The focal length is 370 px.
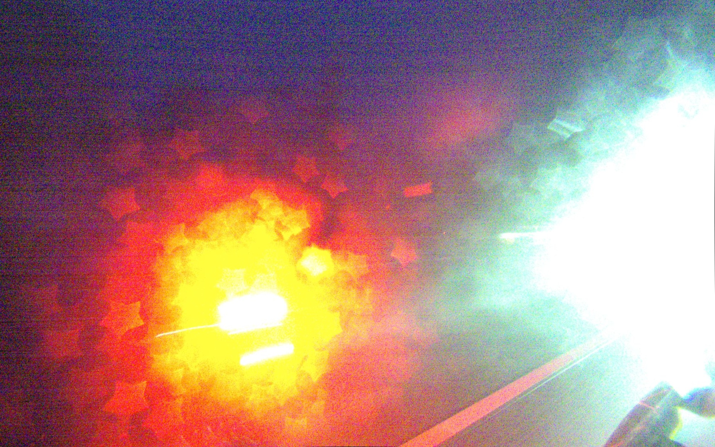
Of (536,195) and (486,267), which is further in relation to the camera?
(536,195)

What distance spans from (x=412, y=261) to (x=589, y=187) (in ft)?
144

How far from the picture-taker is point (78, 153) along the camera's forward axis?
19.6 metres

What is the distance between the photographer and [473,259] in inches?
551

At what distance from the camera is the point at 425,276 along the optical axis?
9.75m

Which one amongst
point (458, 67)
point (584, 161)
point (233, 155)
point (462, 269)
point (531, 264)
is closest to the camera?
point (458, 67)

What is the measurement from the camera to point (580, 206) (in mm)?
45906

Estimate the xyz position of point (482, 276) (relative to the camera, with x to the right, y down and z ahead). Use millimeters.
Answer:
(3408, 1458, 9694)

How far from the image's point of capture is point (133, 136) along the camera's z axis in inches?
891

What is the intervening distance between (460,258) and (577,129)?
4118cm

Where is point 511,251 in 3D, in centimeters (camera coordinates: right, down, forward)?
(748, 148, 1742)

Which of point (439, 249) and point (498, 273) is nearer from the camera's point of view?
point (498, 273)

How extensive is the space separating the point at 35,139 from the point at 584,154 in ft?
172

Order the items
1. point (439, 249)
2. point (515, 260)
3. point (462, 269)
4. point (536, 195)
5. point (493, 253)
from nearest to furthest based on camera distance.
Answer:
point (462, 269) < point (515, 260) < point (493, 253) < point (439, 249) < point (536, 195)

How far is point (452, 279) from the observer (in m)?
9.30

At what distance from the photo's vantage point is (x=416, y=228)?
106 feet

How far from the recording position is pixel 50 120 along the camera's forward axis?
18281mm

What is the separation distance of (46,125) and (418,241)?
23.5 meters

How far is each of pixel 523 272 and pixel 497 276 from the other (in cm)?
136

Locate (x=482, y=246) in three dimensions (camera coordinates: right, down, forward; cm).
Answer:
(726, 148, 2074)

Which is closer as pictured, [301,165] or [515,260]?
[515,260]

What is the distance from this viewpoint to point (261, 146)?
52864mm

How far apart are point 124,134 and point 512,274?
894 inches
